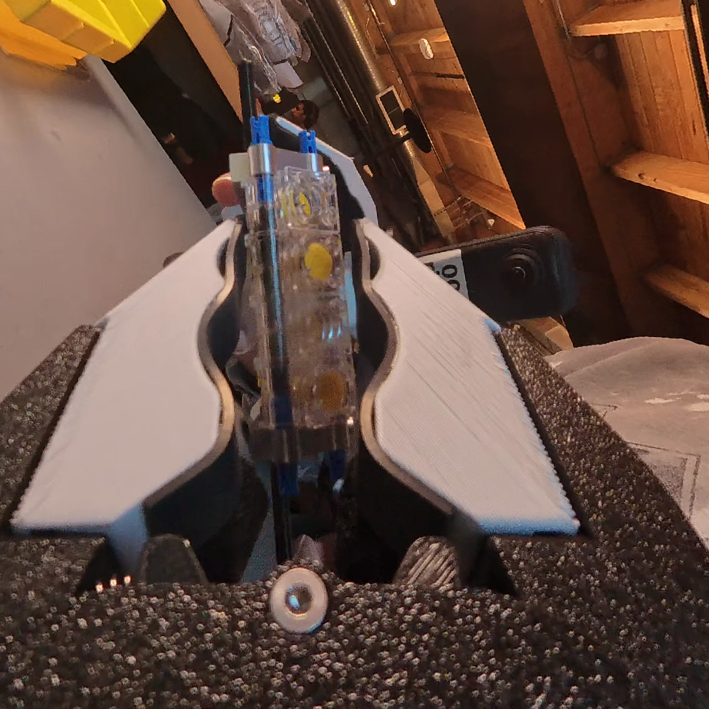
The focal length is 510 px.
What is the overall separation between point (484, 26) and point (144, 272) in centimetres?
444.8

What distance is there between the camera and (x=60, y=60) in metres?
0.39

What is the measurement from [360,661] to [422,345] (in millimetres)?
52

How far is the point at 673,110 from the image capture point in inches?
145.37

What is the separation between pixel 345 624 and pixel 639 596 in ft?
0.11

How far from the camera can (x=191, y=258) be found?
11.0 centimetres

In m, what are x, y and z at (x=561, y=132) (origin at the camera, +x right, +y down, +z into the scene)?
(1.646, -1.837, 4.032)

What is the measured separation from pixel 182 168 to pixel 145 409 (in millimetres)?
725

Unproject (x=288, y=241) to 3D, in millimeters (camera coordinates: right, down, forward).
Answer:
(-18, -31, 130)

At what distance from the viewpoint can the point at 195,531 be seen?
0.07 metres

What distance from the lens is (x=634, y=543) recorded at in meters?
0.07

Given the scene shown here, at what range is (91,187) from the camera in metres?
0.33

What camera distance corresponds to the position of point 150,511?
2.61 inches

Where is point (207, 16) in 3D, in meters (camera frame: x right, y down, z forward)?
(-0.202, -0.465, 0.612)

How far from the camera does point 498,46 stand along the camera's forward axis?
3.83m

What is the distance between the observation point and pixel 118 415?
7.6 cm
